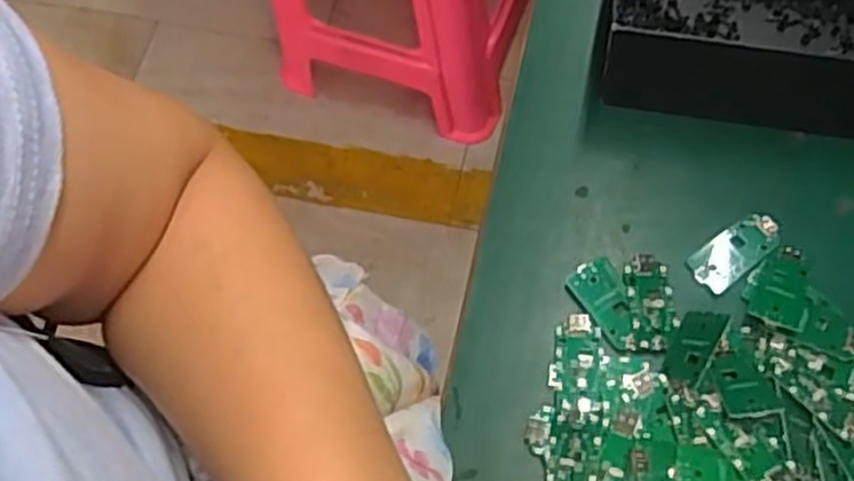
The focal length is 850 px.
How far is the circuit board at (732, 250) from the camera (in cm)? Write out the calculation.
Opposite edges: (696, 282), (776, 221)
Actual size: about 6.7 cm
Size in pixels = sqrt((776 - 696)^2 + (282 - 221)^2) = 101 px
Distance from the camera = focal length * actual size / size in pixels = 850 * 6.7 / 101 = 56.4 cm
